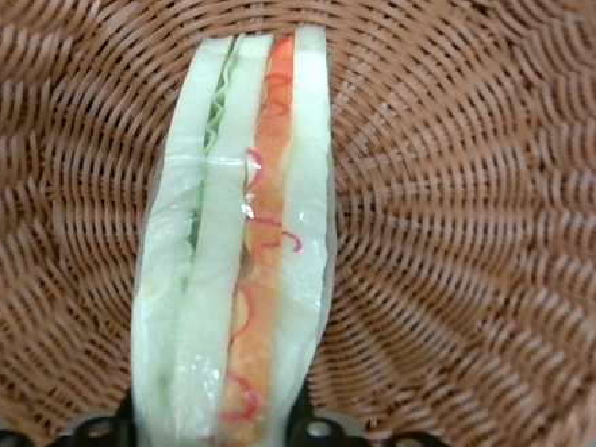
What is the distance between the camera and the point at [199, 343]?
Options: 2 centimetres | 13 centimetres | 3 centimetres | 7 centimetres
13 centimetres
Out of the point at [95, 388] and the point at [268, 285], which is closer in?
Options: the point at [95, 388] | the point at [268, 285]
the point at [268, 285]
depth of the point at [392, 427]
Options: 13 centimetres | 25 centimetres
25 centimetres
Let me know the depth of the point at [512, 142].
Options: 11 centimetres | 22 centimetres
22 centimetres
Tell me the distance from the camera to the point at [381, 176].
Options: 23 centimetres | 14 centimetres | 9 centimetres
23 centimetres
